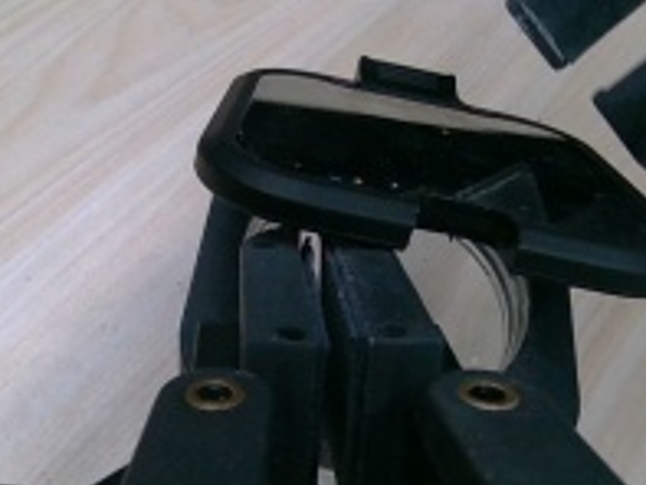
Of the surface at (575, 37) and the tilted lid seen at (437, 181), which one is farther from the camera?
surface at (575, 37)

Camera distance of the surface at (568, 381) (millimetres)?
116

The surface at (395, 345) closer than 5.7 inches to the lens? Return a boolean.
True

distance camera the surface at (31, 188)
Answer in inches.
9.4

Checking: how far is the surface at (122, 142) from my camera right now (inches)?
10.1

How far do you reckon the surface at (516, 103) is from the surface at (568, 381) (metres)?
0.210

